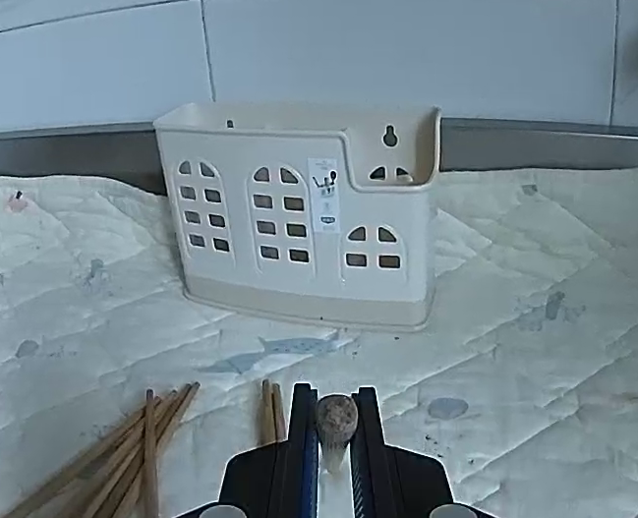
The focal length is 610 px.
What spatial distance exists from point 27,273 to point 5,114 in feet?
0.582

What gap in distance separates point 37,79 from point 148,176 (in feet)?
0.529

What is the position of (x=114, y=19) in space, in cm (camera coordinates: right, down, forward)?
(-18.1, -21.1, 48.4)

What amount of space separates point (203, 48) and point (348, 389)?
305 mm

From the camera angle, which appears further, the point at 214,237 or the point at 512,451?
the point at 214,237

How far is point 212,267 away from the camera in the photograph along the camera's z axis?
44.5 centimetres

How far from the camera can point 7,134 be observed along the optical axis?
564 millimetres

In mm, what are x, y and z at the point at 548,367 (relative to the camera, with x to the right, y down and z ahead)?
(147, 70, 365)

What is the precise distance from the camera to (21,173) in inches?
22.25

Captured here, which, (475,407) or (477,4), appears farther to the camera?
(477,4)

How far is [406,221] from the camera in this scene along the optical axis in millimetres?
378

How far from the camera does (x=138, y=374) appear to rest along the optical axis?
390 mm

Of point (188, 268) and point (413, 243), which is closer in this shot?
point (413, 243)

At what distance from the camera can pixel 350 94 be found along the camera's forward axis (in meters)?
0.475

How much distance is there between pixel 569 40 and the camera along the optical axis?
41.0 cm

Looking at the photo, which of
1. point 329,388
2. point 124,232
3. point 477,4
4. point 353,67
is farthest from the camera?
point 124,232

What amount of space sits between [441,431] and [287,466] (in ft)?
0.830

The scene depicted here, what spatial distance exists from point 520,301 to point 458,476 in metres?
0.174

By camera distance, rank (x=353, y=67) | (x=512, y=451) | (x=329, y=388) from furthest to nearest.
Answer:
1. (x=353, y=67)
2. (x=329, y=388)
3. (x=512, y=451)

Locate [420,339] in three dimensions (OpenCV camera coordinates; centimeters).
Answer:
(6.9, 5.5, 40.5)

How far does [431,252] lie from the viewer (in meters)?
0.396

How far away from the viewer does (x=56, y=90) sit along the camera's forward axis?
1.750 feet

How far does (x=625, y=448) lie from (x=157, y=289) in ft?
1.204
